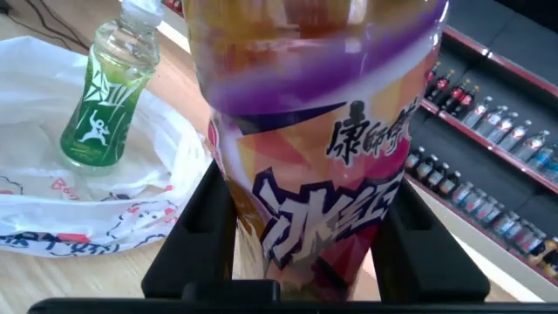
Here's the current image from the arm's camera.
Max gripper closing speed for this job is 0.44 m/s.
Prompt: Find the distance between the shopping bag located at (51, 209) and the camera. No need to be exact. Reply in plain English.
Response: The depth of the shopping bag located at (51, 209) is 24 cm.

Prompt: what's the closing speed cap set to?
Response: The gripper closing speed is capped at 0.44 m/s.

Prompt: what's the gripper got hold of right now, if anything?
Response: It's holding a bottle with a purple, orange and pink label with Chinese characters on it.

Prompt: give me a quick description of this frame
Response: A black gripper has a bottle with a colorful purple and orange label up close, with a green-labelled bottle on a white plastic bag at left and shelves of bottles at right.

